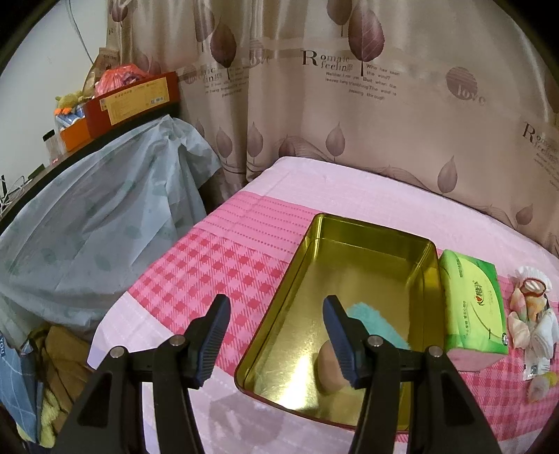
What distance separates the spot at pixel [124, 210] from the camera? Around 0.57 meters.
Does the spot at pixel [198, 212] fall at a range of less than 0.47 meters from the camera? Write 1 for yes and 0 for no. 0
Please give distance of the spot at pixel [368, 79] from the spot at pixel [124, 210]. Around 0.77 meters.
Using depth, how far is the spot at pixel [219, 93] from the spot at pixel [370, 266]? Around 0.51 meters.
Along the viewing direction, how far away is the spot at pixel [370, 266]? Around 0.27 meters.
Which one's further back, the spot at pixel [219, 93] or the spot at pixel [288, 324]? The spot at pixel [219, 93].
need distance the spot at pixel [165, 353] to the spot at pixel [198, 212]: Around 0.83 meters.
